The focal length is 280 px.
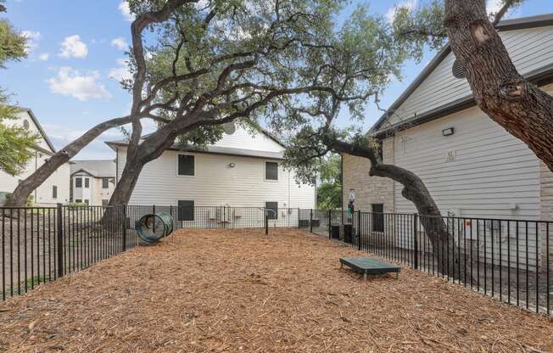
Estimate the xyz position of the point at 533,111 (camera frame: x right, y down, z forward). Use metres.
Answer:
(2.59, -0.65, 2.87)

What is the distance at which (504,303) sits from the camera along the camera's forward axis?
3740mm

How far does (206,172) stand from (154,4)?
8.90m

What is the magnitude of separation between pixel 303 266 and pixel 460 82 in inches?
320

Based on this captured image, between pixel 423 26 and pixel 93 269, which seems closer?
pixel 93 269

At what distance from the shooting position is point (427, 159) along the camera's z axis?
33.9 ft

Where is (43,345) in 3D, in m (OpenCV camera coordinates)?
(-2.07, 1.50, 2.53)

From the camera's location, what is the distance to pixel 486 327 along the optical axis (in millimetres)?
2994

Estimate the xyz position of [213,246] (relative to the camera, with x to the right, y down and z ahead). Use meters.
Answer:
(-1.82, 2.02, 8.21)

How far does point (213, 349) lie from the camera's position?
98.0 inches

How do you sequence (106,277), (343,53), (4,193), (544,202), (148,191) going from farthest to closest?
(4,193), (148,191), (343,53), (544,202), (106,277)

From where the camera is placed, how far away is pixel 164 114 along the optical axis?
610 inches

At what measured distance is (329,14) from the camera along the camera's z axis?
10.4 m

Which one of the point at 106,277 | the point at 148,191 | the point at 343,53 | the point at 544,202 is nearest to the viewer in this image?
the point at 106,277

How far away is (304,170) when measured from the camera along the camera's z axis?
13266 millimetres

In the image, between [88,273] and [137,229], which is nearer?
[88,273]

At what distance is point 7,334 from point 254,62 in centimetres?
1025

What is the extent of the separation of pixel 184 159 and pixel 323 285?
13.7 m

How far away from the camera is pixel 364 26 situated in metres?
10.0

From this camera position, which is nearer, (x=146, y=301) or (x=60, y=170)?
(x=146, y=301)

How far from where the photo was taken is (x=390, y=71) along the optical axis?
34.8ft

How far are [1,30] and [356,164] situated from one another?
54.3 ft

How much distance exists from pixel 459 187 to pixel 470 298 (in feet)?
20.5
